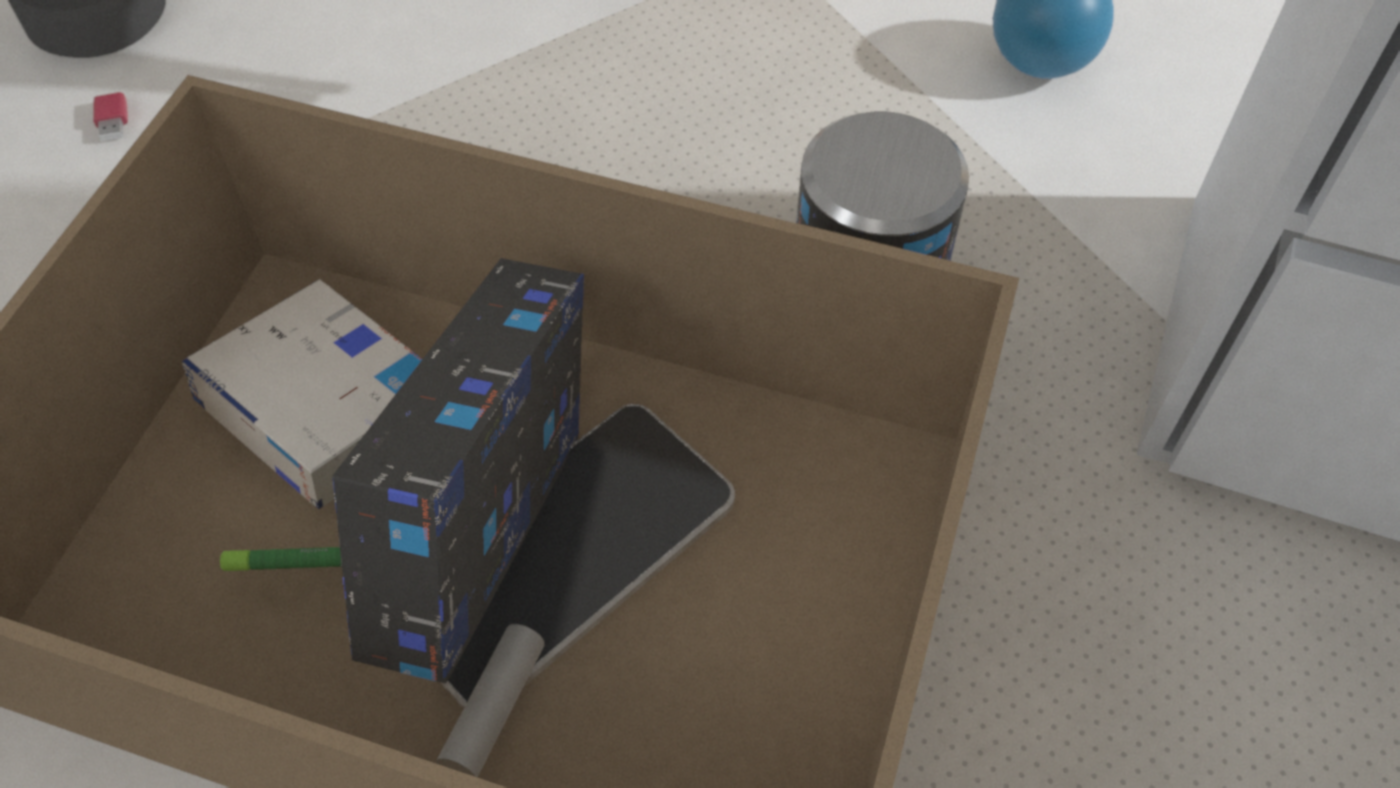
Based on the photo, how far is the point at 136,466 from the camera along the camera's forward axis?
24.20 inches

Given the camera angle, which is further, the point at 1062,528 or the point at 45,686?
the point at 1062,528

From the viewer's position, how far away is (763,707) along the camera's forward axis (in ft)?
1.798

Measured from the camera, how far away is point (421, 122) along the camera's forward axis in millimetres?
745

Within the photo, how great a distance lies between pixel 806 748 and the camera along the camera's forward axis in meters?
0.538

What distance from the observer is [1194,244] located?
65.0 centimetres

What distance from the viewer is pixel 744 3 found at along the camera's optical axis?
0.801 m

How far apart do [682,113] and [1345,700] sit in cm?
44.9

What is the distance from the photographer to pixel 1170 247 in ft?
2.269

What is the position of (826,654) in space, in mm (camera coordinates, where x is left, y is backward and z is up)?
(-54, -561, -112)

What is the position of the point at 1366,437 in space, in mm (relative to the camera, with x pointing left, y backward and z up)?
(-273, -536, -18)

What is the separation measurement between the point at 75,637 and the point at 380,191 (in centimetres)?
23.8

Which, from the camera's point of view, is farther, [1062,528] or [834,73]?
[834,73]

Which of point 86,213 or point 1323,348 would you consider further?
point 86,213

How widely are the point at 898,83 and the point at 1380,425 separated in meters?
0.342

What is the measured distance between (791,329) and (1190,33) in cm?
36.8

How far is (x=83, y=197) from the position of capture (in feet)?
2.342
